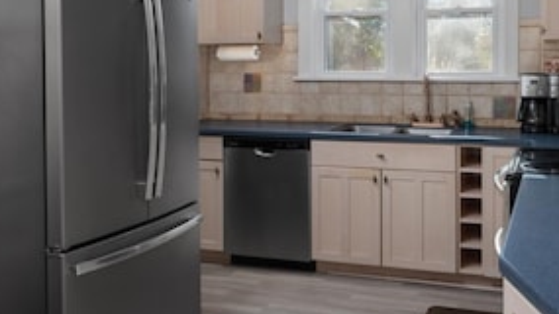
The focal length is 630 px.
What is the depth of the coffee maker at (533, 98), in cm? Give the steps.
Opposite edges: (533, 73), (533, 132)
Actual size ≈ 36.3 cm
Size in pixels = 132 − 73 = 59 px
Distance from the camera = focal length × actual size / size in pixels = 630 × 36.3 / 59 = 387.6 cm
